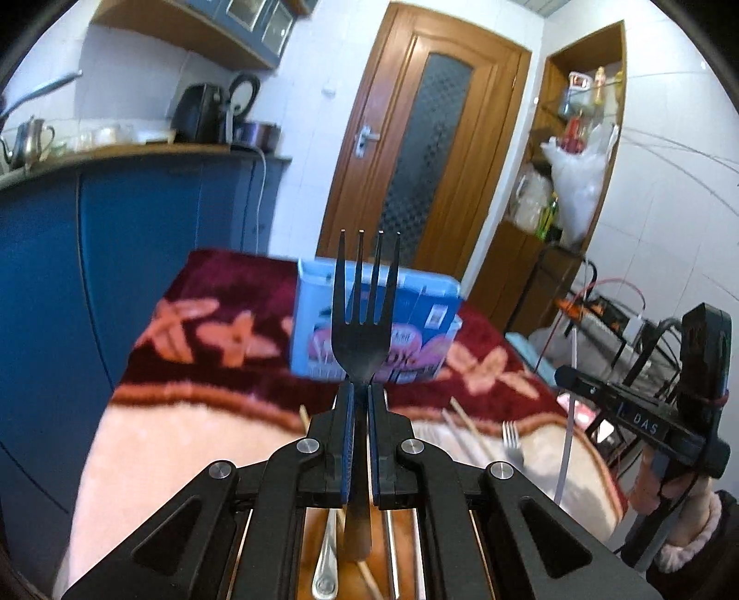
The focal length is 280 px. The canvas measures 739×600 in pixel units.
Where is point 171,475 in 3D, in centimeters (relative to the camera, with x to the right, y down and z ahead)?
(-14.3, 11.9, 15.2)

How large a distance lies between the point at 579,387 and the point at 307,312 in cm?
24.7

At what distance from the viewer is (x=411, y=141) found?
4.170ft

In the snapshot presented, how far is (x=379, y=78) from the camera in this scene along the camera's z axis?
1097mm

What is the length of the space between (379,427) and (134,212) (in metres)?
0.723

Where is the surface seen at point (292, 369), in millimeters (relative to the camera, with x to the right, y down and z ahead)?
(-77, 58, 301)

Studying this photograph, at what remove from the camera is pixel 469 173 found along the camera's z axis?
1.327 metres

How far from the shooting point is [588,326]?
1.455 feet

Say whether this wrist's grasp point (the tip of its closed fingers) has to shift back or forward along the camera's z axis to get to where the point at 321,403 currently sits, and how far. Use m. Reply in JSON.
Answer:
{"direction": "forward", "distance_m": 0.135}

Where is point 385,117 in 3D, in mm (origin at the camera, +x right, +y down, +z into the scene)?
(115, -1023, 1210)

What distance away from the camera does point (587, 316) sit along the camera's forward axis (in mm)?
453

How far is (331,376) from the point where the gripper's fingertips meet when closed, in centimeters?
17.5

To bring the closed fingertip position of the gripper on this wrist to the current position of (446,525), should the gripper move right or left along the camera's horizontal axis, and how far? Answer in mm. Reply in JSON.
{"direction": "right", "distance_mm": 18}

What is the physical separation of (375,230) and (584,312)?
1.210 meters

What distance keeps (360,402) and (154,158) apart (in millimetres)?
736

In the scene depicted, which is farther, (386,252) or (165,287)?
(386,252)

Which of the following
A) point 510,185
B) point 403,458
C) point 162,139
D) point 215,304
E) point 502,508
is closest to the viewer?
point 502,508

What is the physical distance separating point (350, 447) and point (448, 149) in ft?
5.164

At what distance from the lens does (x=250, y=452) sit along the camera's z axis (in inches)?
7.75

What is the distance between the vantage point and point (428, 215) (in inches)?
57.59

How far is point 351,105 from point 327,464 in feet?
5.297

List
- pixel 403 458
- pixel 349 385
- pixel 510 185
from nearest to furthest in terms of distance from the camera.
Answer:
pixel 403 458
pixel 349 385
pixel 510 185

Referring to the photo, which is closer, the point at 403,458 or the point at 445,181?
the point at 403,458

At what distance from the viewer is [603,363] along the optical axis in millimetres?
513

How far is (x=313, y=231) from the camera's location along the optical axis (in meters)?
1.560

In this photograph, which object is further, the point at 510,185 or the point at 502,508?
the point at 510,185

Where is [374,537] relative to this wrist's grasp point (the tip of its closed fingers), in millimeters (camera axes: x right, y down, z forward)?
(8, 125, 30)
